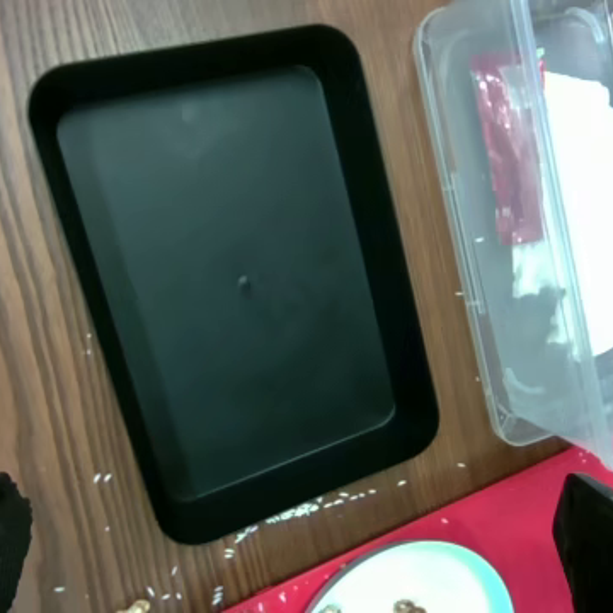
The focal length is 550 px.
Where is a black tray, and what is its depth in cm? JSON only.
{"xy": [206, 138], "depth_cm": 34.1}
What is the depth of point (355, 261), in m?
0.378
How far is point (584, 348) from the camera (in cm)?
31.4
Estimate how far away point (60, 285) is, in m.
0.321
